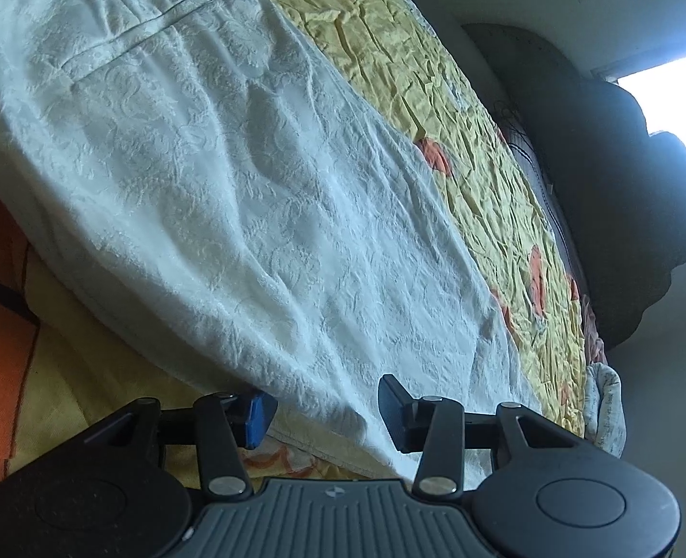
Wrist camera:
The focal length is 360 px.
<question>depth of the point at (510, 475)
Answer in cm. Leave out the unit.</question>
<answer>6.0</answer>
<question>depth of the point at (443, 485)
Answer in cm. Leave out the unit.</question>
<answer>6.0</answer>
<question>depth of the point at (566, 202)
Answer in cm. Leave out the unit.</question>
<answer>143.0</answer>
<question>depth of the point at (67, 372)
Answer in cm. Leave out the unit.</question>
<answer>9.6</answer>
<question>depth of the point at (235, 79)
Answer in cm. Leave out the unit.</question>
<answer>16.5</answer>
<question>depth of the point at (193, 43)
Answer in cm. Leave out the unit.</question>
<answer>15.2</answer>
